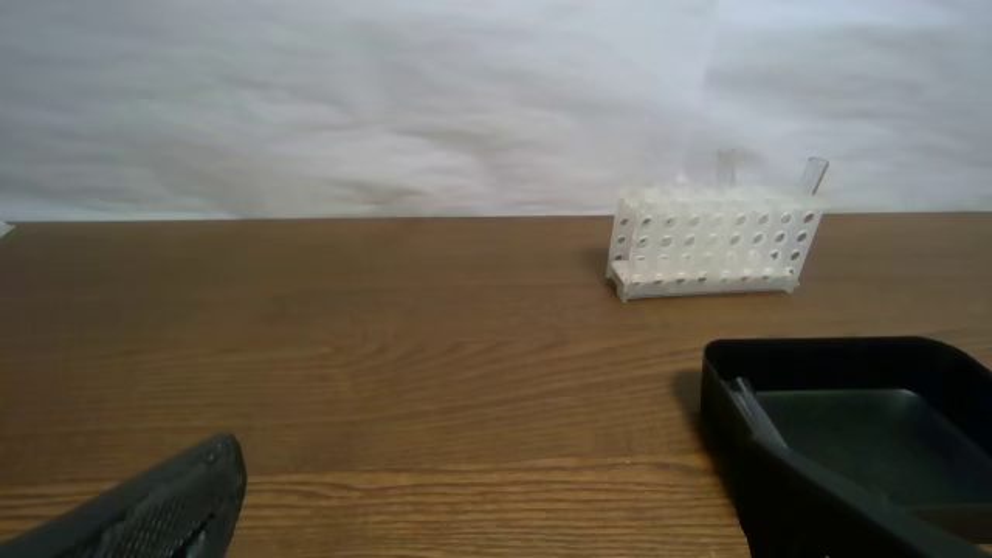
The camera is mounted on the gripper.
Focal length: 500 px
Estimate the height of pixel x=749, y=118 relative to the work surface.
0.123 m
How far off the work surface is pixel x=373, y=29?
0.213 m
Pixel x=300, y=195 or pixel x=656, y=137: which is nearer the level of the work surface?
Pixel x=300, y=195
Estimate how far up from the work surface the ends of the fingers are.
0.172 m
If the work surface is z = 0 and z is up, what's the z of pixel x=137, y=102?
0.139 m
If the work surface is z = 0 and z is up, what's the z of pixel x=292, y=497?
0.000 m
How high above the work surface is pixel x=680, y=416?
0.000 m
